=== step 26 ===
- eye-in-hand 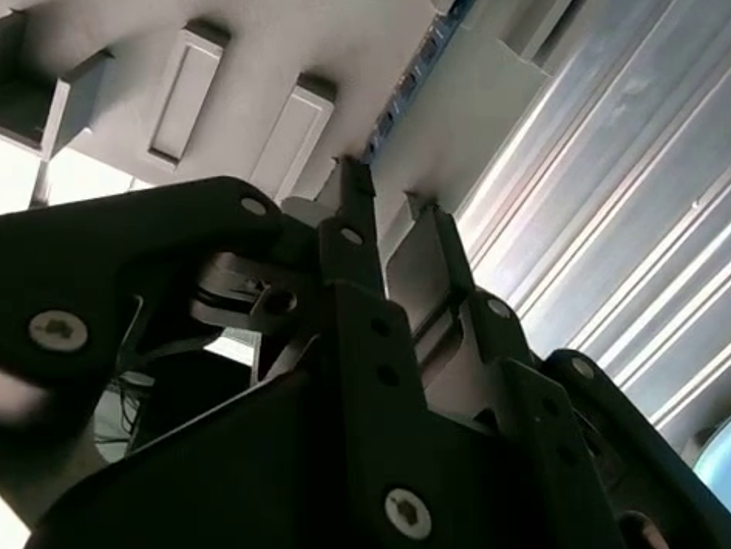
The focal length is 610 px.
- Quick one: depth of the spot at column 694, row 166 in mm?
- 277 mm
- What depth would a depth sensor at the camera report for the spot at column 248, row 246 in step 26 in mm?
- 106 mm
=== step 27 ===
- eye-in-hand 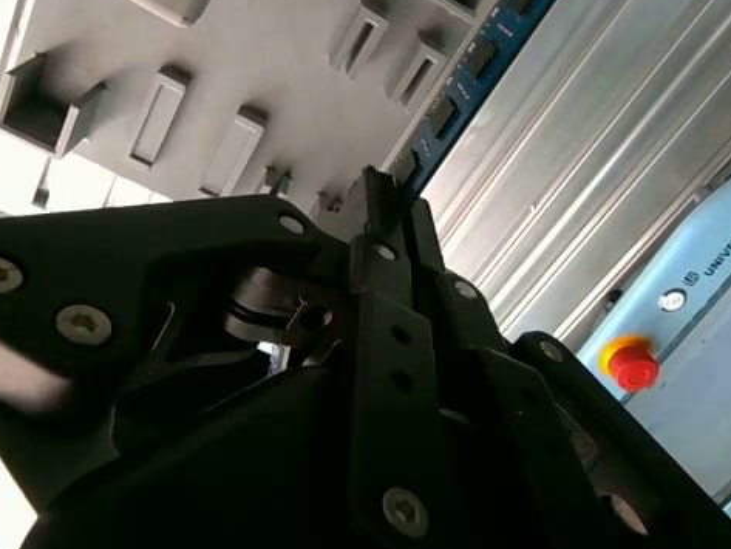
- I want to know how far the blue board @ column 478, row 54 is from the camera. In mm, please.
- 151 mm
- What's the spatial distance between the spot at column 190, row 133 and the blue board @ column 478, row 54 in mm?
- 239 mm
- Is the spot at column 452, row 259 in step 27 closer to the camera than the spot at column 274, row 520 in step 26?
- no
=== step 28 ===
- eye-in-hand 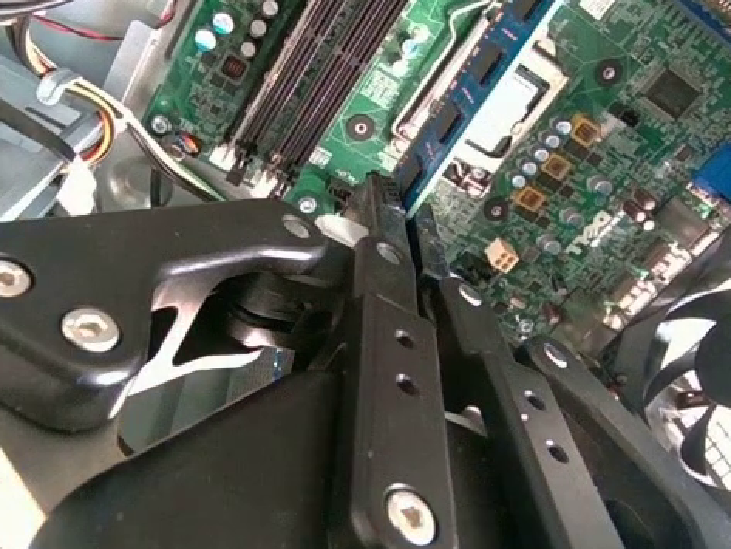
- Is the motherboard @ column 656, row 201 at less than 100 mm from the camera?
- no
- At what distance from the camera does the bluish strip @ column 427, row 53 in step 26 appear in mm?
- 233 mm
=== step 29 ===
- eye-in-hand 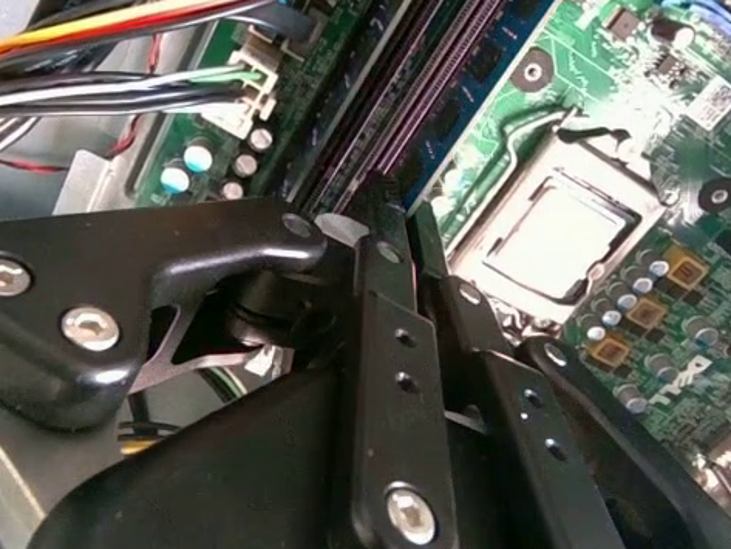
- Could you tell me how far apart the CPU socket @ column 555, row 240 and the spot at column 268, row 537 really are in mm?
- 149 mm
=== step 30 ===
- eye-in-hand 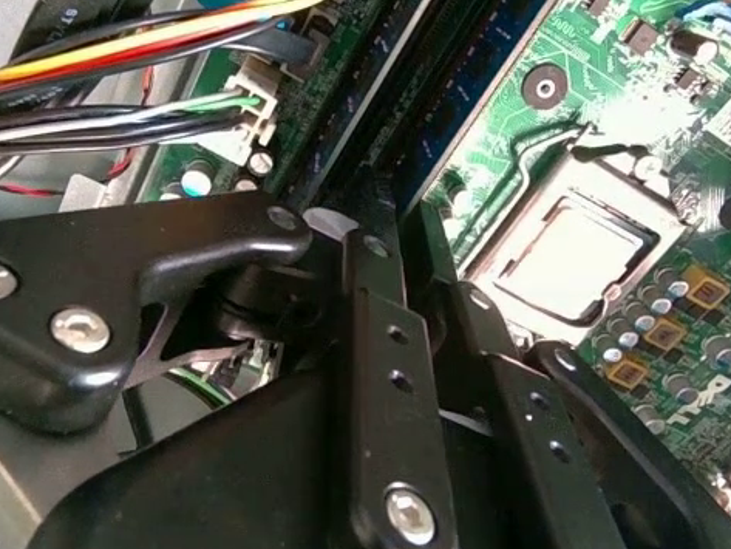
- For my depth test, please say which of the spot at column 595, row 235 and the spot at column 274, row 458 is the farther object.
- the spot at column 595, row 235
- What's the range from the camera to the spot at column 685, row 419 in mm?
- 229 mm
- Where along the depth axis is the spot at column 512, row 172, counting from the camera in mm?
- 173 mm
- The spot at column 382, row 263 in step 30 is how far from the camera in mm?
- 122 mm
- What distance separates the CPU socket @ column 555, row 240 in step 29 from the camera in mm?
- 191 mm
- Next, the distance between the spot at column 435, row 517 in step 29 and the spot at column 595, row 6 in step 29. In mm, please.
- 144 mm
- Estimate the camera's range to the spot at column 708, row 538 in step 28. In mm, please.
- 89 mm
